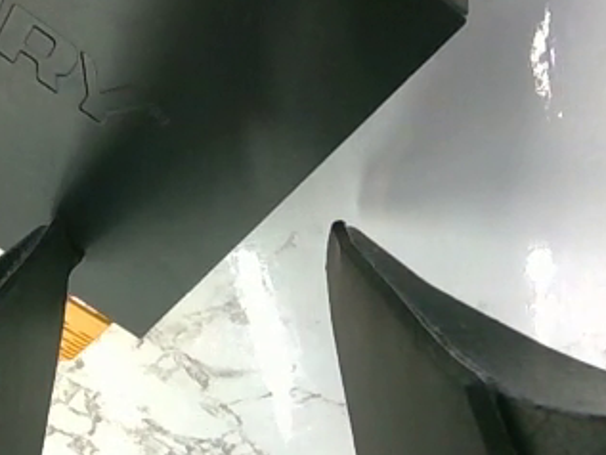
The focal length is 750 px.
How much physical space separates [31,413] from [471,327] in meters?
0.07

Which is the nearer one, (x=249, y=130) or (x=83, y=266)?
(x=249, y=130)

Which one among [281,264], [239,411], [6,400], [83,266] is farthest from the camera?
[239,411]

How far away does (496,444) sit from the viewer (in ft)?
0.23

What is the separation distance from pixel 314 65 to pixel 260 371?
0.11 metres

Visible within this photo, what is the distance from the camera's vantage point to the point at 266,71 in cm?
11.6

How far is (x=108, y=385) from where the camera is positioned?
0.22 m

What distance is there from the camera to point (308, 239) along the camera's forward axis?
172mm

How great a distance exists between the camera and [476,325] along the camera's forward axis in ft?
0.33

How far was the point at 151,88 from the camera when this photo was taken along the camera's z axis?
121 mm

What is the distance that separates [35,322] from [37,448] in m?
0.02

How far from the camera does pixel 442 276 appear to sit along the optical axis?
172 millimetres

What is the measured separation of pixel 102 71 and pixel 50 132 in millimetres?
18

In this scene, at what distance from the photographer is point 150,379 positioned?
215 mm

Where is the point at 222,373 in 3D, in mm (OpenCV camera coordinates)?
(-22, 39, 207)

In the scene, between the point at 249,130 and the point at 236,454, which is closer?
the point at 249,130

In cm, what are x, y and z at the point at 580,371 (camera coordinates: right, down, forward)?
(2.9, 1.5, 8.5)

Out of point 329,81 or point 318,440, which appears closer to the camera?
point 329,81

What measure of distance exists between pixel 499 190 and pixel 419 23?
56mm

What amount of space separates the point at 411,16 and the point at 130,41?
44 millimetres

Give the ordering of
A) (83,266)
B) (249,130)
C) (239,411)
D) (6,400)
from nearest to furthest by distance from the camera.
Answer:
(6,400) < (249,130) < (83,266) < (239,411)

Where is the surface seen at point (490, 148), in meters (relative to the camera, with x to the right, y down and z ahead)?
(0.036, -0.016, 0.149)

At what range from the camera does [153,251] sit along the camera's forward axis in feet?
0.48
